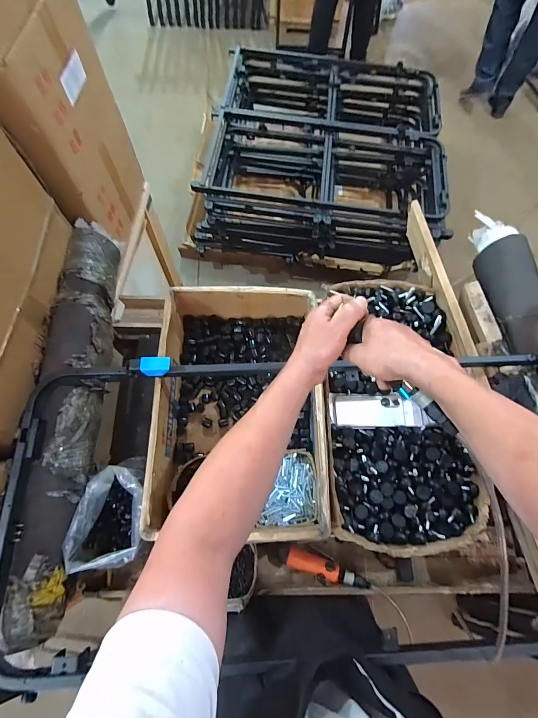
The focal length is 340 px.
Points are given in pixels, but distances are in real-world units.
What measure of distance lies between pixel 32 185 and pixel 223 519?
2.317 feet

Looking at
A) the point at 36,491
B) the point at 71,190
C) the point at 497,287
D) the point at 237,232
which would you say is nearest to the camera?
the point at 36,491

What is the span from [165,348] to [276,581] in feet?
1.884

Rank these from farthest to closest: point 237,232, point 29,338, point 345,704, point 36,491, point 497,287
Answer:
point 237,232 > point 497,287 > point 29,338 > point 36,491 > point 345,704

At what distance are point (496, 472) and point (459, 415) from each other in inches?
2.54

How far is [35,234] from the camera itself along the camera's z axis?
2.152 ft

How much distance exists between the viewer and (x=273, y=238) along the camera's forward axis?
1647mm

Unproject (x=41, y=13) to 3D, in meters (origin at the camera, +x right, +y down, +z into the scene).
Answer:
(-0.407, -0.616, 0.604)

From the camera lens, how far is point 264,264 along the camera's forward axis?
1807 mm

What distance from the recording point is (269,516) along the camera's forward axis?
0.697 metres

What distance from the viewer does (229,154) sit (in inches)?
62.37

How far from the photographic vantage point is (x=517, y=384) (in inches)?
28.47

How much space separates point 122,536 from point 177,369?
1.192 feet

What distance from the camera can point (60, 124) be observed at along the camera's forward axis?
0.676 meters

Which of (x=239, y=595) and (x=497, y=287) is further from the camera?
(x=497, y=287)

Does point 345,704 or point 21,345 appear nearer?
point 345,704

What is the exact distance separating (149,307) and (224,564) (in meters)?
0.843

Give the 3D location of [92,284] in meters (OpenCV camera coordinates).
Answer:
(-0.405, -0.172, 0.775)

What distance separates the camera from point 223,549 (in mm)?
361

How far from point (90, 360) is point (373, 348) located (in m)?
0.578

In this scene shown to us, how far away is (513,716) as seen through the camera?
1.276m

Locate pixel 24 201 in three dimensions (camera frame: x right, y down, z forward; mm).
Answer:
(-446, -286, 616)

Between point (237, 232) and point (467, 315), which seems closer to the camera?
point (467, 315)
